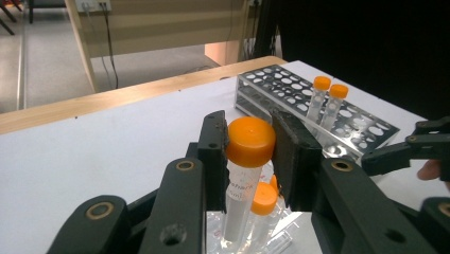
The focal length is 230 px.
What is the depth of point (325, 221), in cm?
7.2
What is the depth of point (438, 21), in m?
0.84
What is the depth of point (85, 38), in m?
1.36
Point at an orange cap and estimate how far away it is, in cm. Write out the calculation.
Position in the image: (251, 131)
Opposite edges: (248, 166), (253, 117)
Span in the image = sqrt((253 - 248)^2 + (166 - 117)^2) = 49 px
True span ≈ 2.3 cm
Depth = focal length * true span / span in the image = 230 * 2.3 / 49 = 10.8 cm
